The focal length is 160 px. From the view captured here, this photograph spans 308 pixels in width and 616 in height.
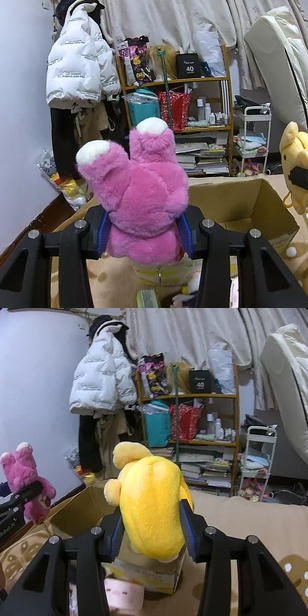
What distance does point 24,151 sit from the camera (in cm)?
79.1

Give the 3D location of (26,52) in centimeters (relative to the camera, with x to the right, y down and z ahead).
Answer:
(-88.3, -72.1, 70.0)

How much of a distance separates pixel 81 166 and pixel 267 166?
150.2 centimetres

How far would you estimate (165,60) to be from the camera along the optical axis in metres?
0.90

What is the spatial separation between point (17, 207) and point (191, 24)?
1.71 meters

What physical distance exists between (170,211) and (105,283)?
0.26m

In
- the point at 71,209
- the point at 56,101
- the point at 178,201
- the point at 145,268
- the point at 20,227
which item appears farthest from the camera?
the point at 71,209

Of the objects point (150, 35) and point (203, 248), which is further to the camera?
point (150, 35)

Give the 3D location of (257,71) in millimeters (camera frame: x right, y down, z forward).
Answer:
(768, -595, 896)

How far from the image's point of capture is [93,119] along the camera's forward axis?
0.97 metres

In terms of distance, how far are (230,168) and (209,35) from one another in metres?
0.94

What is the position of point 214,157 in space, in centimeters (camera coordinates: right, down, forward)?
(43.2, 2.5, 110.0)

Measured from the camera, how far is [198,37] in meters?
0.82

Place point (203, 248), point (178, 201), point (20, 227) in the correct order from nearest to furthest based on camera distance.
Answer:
point (203, 248)
point (178, 201)
point (20, 227)

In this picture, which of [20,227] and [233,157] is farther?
[233,157]

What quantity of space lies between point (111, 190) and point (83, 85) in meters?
0.72

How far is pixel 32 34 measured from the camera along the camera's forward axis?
69.6cm

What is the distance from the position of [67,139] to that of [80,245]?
933mm

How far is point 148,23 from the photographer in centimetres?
92.6

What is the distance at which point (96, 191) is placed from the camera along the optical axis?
83mm

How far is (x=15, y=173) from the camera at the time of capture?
72.1cm

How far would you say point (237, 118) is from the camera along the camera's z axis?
1.00 m
